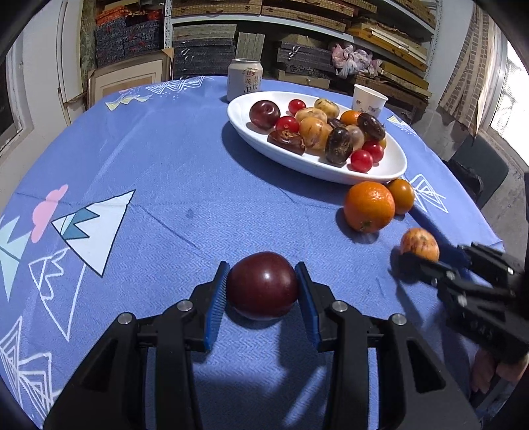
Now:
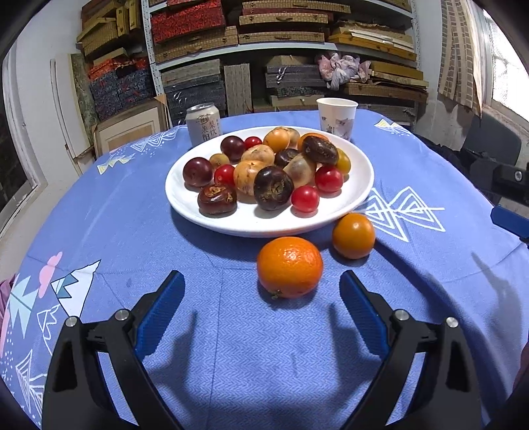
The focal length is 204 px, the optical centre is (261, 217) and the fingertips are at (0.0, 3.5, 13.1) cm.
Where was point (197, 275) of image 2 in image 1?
[279, 208]
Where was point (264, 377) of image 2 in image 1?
[361, 301]
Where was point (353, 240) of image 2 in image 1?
[400, 199]
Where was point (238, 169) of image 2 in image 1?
[309, 122]
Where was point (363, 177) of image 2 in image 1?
[396, 157]
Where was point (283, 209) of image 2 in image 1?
[343, 165]
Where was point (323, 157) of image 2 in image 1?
[376, 133]
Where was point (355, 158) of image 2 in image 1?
[388, 140]
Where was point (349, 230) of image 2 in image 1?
[399, 189]
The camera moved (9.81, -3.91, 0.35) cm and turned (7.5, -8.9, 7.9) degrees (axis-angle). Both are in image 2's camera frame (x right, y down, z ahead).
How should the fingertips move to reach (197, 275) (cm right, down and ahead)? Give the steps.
Same point in image 1: (279, 208)
Lens distortion: small
With the camera's turn undone = (279, 208) rotated by (-7.5, 8.9, -7.9) degrees = (312, 230)
Shift in x = 312 - 197 = 115 px
Pixels from centre = 312 - 261 = 51 px
Depth = (focal length * move right - pixels from centre * move ahead) / shift = (204 * 9.81 - 51 * 0.35) / 115 = (2001.24 - 17.85) / 115 = 1983.39 / 115 = 17.2 cm
Right of the camera ~ -5.8 cm
Down from the camera ~ 5.2 cm
From the fingertips = (right, down, depth) - fingertips = (-5.8, 5.2, 17.2) - (0.0, 3.5, 13.1) = (-5.8, 1.7, 4.1) cm
Would the fingertips close on that exact spot? no
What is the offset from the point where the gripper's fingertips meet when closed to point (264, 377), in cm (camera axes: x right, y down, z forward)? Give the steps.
Same point in image 1: (361, 301)
Lens distortion: too large to triangulate
Estimated depth ~ 10.1 cm
Right of the camera ~ 0.2 cm
Down from the camera ~ 10.3 cm
From the fingertips = (right, down, depth) - fingertips = (0.2, 10.3, 10.1) - (0.0, 3.5, 13.1) = (0.2, 6.8, -3.0) cm
Would the fingertips close on that exact spot? no
